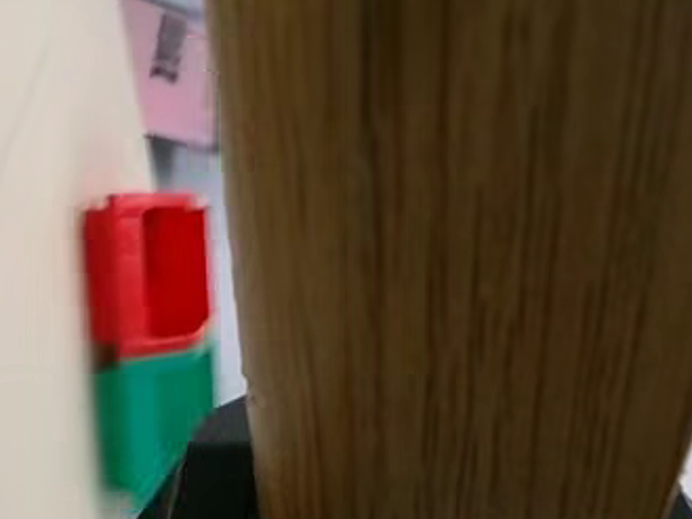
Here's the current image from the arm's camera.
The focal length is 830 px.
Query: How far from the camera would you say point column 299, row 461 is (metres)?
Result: It's about 0.06 m away.
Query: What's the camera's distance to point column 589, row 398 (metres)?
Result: The depth is 0.05 m.
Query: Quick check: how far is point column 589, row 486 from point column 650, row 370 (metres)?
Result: That's roughly 0.01 m.
